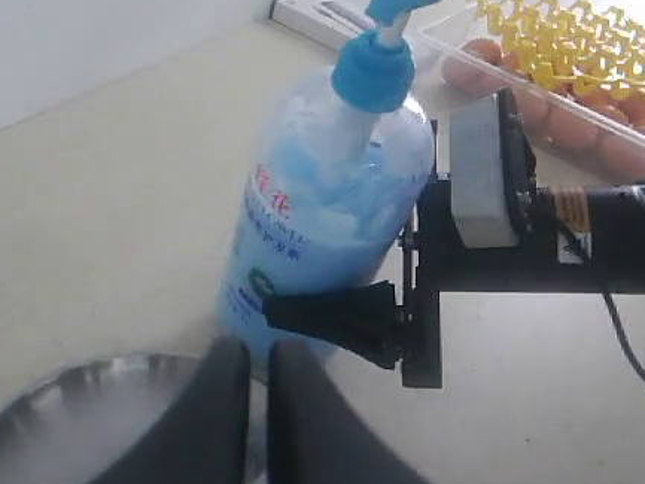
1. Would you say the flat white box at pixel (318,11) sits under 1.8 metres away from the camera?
Yes.
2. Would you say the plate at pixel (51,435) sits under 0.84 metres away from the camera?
Yes.
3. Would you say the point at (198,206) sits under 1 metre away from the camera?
Yes.
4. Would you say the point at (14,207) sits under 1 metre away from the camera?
Yes.
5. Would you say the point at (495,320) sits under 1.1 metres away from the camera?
Yes.
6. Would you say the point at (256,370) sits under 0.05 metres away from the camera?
No.
